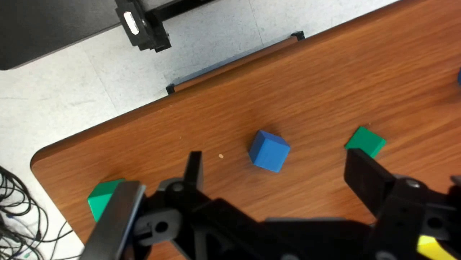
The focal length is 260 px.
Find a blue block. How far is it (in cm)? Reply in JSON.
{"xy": [269, 150], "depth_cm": 26.3}
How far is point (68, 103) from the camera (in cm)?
102.5
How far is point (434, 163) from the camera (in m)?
0.318
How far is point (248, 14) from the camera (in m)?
0.949
